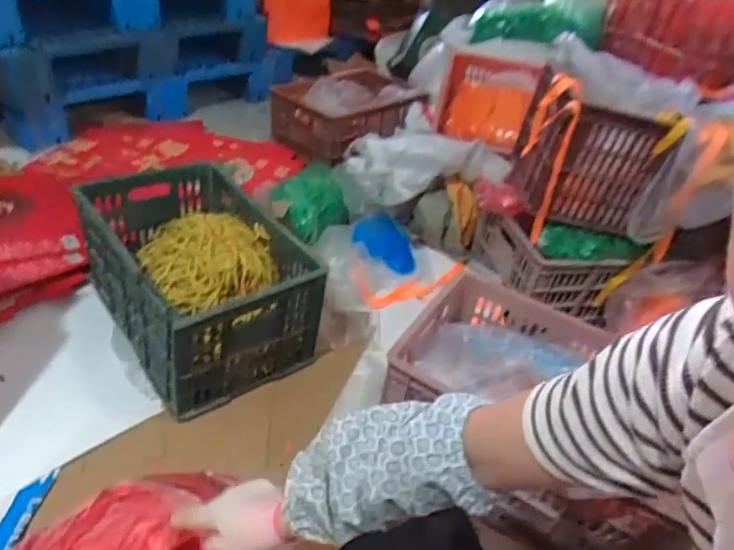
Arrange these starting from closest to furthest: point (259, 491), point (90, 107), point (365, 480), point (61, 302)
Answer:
point (365, 480)
point (259, 491)
point (61, 302)
point (90, 107)

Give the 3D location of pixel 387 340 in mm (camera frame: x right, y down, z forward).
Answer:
(50, 157, 1269)

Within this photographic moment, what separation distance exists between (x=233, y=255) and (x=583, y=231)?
2.388 ft

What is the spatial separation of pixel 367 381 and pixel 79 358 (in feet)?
1.85

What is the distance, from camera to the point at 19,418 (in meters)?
0.87

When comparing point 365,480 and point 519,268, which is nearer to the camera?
point 365,480

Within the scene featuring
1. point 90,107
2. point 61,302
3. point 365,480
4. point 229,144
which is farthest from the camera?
point 90,107

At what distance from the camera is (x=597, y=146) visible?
1.04m

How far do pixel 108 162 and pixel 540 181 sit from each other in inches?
49.02

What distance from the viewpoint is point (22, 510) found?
0.77m

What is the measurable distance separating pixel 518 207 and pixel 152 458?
901 mm

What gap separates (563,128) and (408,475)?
84.5 centimetres

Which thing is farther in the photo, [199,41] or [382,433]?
[199,41]

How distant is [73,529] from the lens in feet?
2.12

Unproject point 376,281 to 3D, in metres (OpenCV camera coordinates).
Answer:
(0.024, 0.016, 1.333)

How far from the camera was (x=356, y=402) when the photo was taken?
3.473 ft

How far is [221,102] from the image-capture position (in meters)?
2.33

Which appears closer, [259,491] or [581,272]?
[259,491]

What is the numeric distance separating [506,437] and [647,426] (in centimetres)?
15.8

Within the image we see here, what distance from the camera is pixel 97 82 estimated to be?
1844mm

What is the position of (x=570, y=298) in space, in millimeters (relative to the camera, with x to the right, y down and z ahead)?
(466, 53, 1211)

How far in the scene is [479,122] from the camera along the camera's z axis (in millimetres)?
1538

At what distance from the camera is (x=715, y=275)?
1.15m
